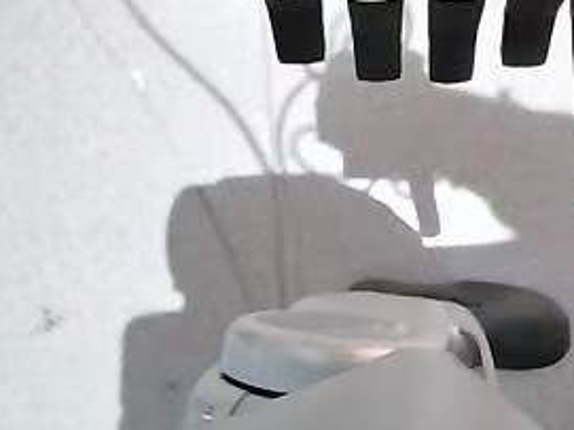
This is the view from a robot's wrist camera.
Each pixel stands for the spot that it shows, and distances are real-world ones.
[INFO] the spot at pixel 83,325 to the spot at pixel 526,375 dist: 31 cm.
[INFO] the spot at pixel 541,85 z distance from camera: 48 cm.
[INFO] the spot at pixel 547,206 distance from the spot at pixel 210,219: 24 cm.
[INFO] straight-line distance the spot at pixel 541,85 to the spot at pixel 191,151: 26 cm.
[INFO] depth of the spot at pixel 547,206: 48 cm.
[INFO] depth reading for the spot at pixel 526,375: 49 cm.
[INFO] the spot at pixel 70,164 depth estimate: 52 cm.
